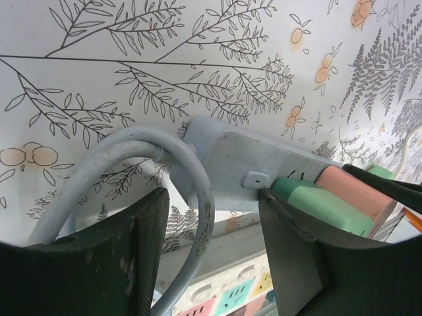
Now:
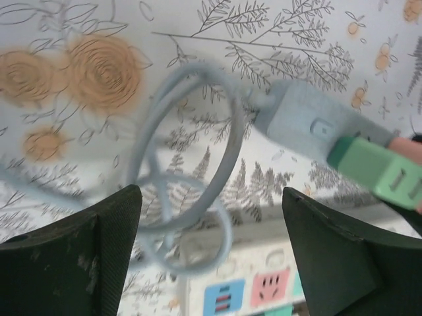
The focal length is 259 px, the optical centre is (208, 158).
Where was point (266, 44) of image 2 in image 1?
[182, 62]
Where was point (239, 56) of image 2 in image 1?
[139, 83]
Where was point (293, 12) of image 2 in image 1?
[221, 14]
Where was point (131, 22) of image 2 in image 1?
out of view
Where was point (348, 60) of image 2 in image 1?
[287, 76]
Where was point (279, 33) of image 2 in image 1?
[200, 45]
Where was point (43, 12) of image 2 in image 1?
out of view
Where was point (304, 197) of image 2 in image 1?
on the gripper
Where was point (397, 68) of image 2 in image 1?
[335, 80]
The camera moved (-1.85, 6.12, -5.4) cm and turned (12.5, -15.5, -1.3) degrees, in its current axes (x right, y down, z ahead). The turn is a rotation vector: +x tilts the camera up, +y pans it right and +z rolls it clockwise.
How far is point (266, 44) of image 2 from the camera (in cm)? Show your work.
Same point in image 1: (182, 62)
Lens distortion: small
Without the rotation = (182, 62) rotated by (-12.5, 15.5, 1.3) degrees = (254, 122)
Parallax in y = 122 - 44 = 78 px
Pixels from centre = 122 - 158 = -36 px
Depth = (focal length * move down - pixels from centre * move ahead) / parallax = (259 * 6.12 - (-36) * (-5.4)) / 78 = (1585.08 - 194.4) / 78 = 1390.68 / 78 = 17.8 cm
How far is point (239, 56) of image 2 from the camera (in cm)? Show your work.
Same point in image 1: (139, 83)
Lens distortion: small
Without the rotation = (139, 83) rotated by (-12.5, 15.5, 1.3) degrees = (213, 143)
Parallax in y = 143 - 56 = 87 px
Pixels from centre = 143 - 158 = -15 px
Depth = (focal length * move down - pixels from centre * move ahead) / parallax = (259 * 6.12 - (-15) * (-5.4)) / 87 = (1585.08 - 81) / 87 = 1504.08 / 87 = 17.3 cm
